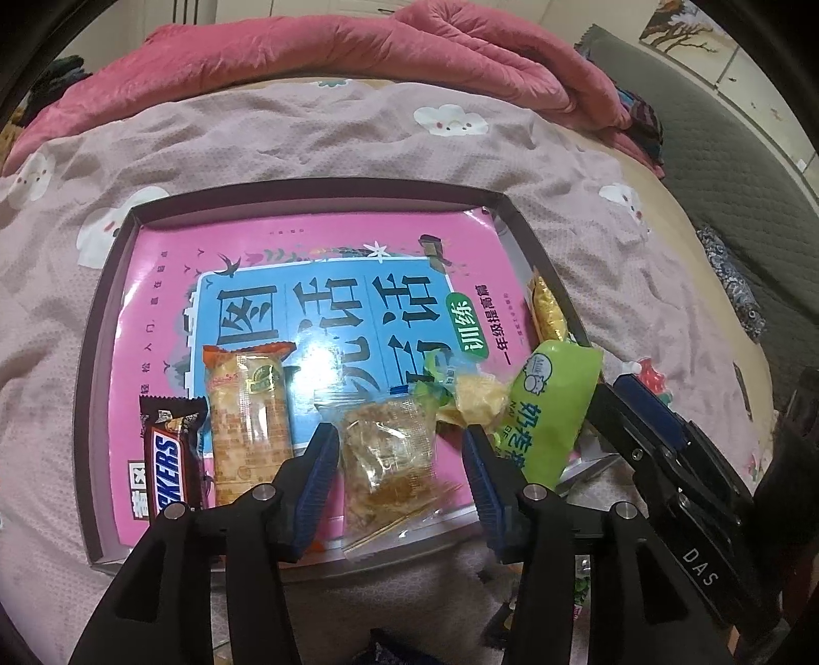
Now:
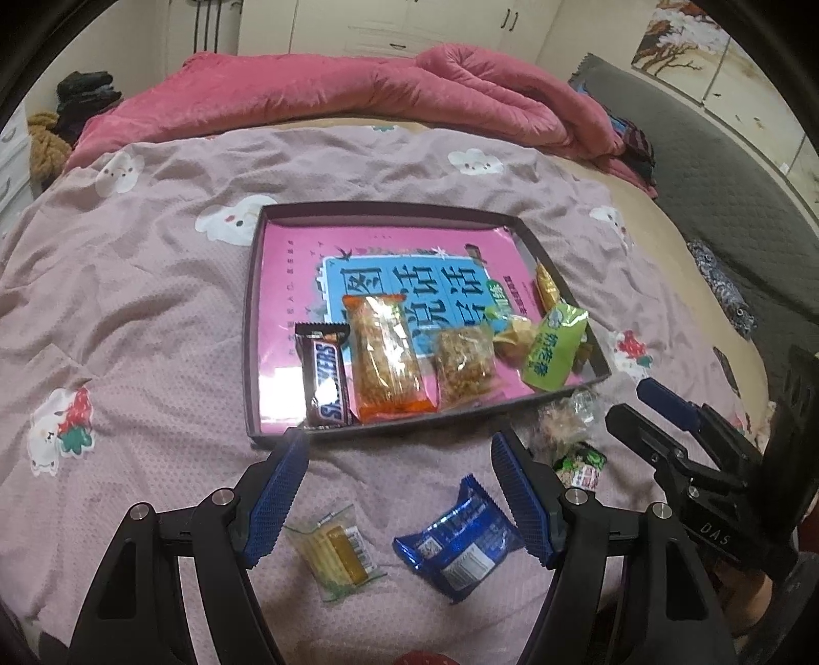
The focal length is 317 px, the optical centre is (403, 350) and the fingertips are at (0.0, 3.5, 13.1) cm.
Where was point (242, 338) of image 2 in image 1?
[74, 419]
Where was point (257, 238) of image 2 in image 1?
[114, 256]
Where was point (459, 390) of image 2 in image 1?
[376, 515]
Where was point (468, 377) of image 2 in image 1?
[389, 498]
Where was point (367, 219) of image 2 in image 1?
[273, 206]
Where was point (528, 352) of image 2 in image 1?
[492, 434]
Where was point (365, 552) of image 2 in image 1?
out of view
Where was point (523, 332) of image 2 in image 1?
[475, 408]
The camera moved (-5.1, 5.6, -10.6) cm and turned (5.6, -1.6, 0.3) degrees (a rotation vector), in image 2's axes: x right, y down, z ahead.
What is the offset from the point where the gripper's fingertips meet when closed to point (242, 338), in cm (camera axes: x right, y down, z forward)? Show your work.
Match in image 1: (74, 419)
Lens distortion: too large to triangulate
Estimated depth ≈ 19.1 cm
Right of the camera ≈ -10.7 cm
Down from the camera ≈ -0.8 cm
Offset = (right, down, depth) − fingertips = (-10.7, -0.8, 19.1) − (0.0, 3.5, 13.1) = (-10.7, -4.3, 6.0) cm
Would the fingertips close on that exact spot? no
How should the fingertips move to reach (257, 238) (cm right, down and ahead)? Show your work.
Match in image 1: (114, 256)
Lens distortion: too large to triangulate
Estimated depth ≈ 24.9 cm
Right of the camera ≈ -13.1 cm
Down from the camera ≈ -10.1 cm
Offset = (right, down, depth) − fingertips = (-13.1, -10.1, 24.9) − (0.0, 3.5, 13.1) = (-13.1, -13.6, 11.8) cm
Would the fingertips close on that exact spot? no
